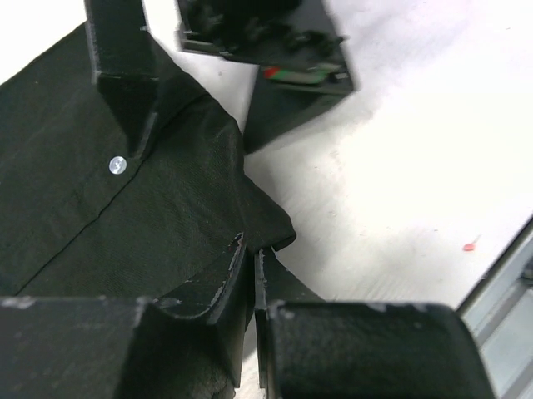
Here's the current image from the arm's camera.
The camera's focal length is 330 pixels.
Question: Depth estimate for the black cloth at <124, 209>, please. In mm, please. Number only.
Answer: 214

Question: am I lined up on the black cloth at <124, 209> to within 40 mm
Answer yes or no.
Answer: no

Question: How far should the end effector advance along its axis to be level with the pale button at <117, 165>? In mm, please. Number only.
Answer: 77

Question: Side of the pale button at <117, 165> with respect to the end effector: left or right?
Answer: left

